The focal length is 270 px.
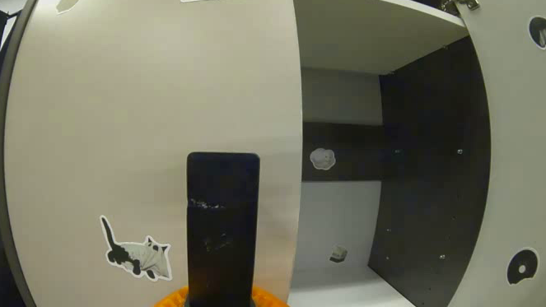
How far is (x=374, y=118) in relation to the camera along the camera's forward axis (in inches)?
19.70

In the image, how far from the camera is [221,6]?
16.0 centimetres

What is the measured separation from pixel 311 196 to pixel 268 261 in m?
0.34

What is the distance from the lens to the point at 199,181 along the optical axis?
120 mm

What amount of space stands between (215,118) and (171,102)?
0.03 metres

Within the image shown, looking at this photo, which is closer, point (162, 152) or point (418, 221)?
point (162, 152)

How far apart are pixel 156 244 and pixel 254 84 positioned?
137mm

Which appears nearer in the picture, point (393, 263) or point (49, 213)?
point (49, 213)

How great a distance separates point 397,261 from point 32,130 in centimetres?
55.6

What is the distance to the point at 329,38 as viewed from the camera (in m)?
0.33

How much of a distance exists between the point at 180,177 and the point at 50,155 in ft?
0.37

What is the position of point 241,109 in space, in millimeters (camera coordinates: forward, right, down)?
(159, -19, -31)

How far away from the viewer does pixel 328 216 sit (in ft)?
1.63

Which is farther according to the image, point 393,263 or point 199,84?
point 393,263

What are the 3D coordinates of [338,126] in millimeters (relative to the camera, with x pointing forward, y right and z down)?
(492, 126, -58)

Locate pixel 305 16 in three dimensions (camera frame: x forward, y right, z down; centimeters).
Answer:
(27.0, 4.7, -17.9)

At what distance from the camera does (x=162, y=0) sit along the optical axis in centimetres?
15.7

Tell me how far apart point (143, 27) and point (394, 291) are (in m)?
0.55

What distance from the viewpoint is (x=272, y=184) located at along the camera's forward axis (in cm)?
15.7

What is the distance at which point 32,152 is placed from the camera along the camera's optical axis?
0.481ft

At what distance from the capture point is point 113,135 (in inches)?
6.07
